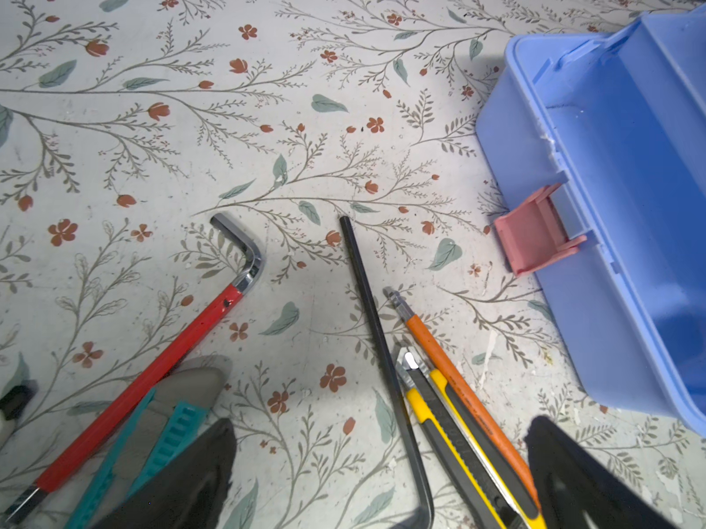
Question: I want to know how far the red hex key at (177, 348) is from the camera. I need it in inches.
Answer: It's roughly 7.4 in from the lens.

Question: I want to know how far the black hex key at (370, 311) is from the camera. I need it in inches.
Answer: It's roughly 8.1 in from the lens.

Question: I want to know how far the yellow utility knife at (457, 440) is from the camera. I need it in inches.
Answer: It's roughly 7.3 in from the lens.

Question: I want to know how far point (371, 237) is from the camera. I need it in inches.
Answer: It's roughly 9.1 in from the lens.

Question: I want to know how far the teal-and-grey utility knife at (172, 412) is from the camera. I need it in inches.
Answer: It's roughly 6.9 in from the lens.

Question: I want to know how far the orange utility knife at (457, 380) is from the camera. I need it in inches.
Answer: It's roughly 7.7 in from the lens.

